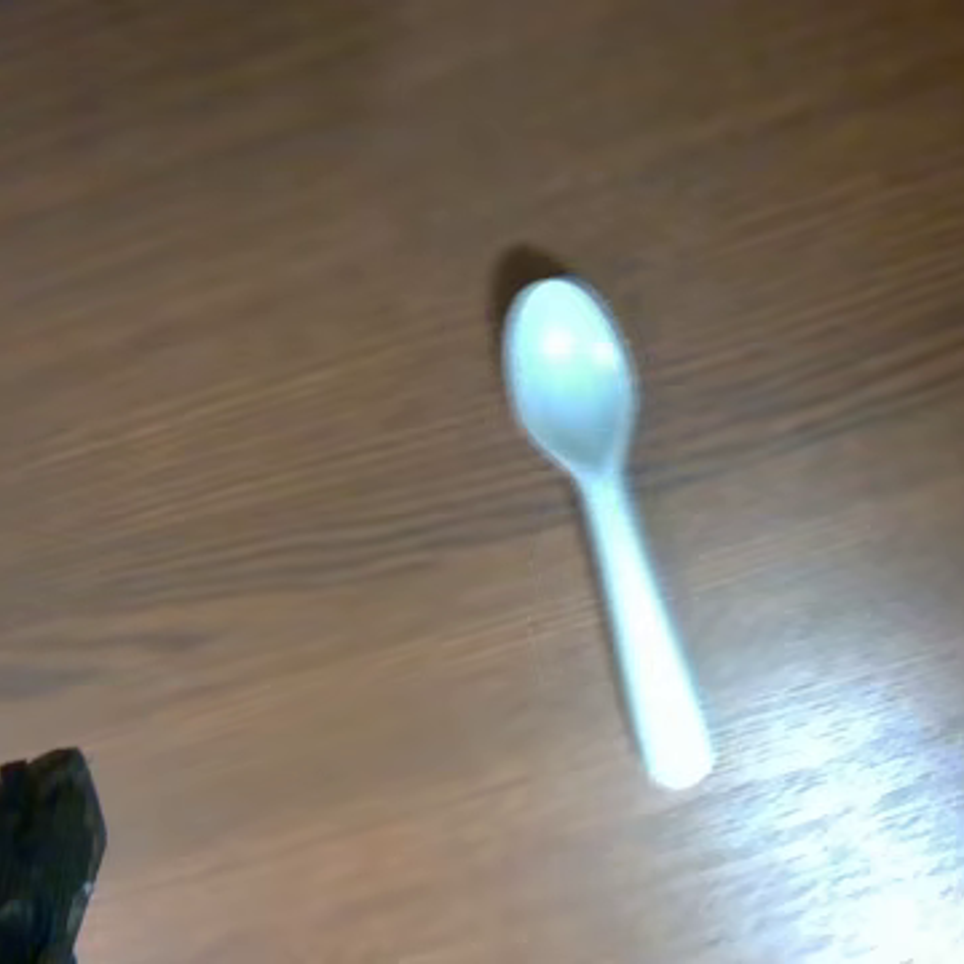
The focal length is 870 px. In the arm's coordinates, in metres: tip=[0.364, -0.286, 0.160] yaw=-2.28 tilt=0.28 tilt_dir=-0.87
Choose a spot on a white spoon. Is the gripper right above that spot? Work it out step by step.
White spoon: pixel (566, 357)
Going straight down, the gripper lands at: (497, 511)
Gap right in the picture ≈ 0.020 m
Gap up in the picture ≈ 0.046 m
Picture right, in the arm's axes = (cos(yaw), sin(yaw)) = (cos(-2.28), sin(-2.28)) = (-0.651, -0.759)
Picture up, in the arm's axes = (-sin(yaw), cos(yaw)) = (0.759, -0.651)
Move = gap right × picture right + gap up × picture up = 0.020 × (-0.651, -0.759) + 0.046 × (0.759, -0.651) = (0.022, -0.045) m
Goal = tip + move = (0.364, -0.286) + (0.022, -0.045) = (0.386, -0.331) m
Distance to move = √(0.022² + (-0.045)²) = 0.050 m
Lined up (within 0.02 m)? 0.050 ≥ 0.02, so no
